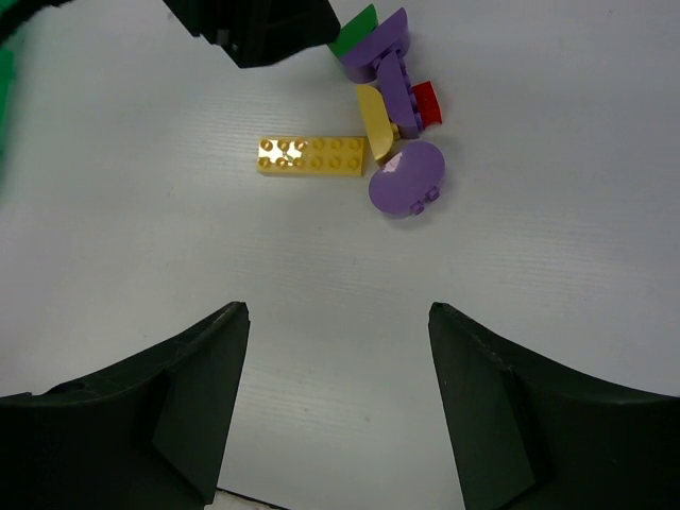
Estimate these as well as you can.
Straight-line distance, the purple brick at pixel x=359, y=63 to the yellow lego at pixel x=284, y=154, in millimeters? 97 millimeters
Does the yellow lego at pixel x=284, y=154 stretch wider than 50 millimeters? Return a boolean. false
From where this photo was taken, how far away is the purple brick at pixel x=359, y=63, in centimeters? 32.8 centimeters
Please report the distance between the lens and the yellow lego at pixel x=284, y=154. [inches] 14.3 inches
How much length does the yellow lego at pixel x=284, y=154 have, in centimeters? 9.3 centimeters
